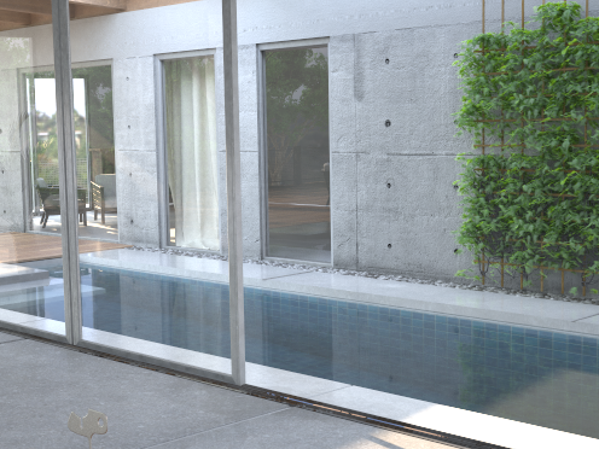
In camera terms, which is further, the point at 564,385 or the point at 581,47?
the point at 581,47

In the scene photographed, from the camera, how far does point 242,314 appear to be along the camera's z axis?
669 centimetres

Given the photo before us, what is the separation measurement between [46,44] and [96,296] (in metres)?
1.93

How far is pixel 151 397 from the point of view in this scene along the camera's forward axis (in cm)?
646

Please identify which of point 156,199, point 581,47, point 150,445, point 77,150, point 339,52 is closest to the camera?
point 150,445

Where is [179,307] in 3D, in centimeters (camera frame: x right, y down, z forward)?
(-80, 55, 707)

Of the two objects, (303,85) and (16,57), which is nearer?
(16,57)

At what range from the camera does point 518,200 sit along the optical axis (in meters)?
9.71

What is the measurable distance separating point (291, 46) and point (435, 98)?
2022 mm

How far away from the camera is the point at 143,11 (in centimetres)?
706

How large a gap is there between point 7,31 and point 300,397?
12.7 ft

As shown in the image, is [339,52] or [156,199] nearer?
[156,199]

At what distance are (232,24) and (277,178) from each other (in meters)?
5.79

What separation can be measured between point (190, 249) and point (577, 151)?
400 centimetres

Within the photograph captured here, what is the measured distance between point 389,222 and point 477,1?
2.36m

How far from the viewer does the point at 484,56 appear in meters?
9.88

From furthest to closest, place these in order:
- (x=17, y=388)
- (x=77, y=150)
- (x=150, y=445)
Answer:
(x=77, y=150)
(x=17, y=388)
(x=150, y=445)

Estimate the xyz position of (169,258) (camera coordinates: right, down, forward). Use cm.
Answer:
(-87, 23, 710)

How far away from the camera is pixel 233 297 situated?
6683 mm

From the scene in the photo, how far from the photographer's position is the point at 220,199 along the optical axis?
6.70m

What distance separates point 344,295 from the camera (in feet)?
33.7

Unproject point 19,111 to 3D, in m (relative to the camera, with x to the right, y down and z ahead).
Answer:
(-2.18, -0.88, 8.20)

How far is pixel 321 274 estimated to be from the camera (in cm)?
1128
